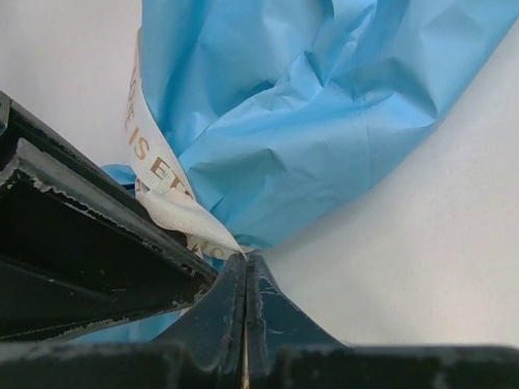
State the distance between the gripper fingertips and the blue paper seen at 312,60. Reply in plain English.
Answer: Distance from the fingertips to the blue paper seen at 312,60: 0.070 m.
